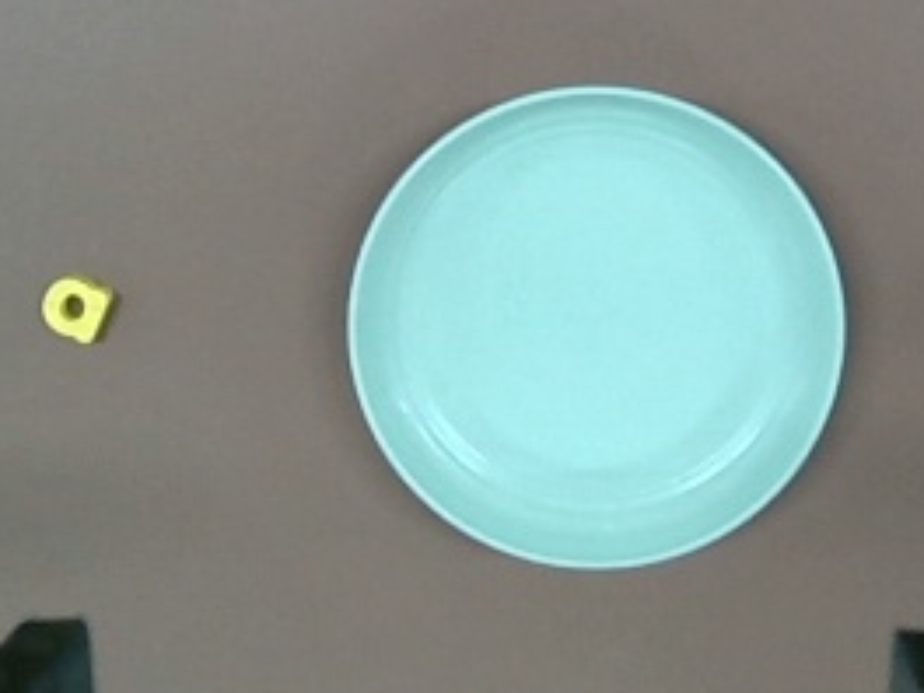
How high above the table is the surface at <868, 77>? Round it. about 0 cm
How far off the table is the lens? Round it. about 55 cm
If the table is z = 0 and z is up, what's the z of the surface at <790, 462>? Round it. about 2 cm
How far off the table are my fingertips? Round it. about 40 cm
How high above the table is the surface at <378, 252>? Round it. about 2 cm
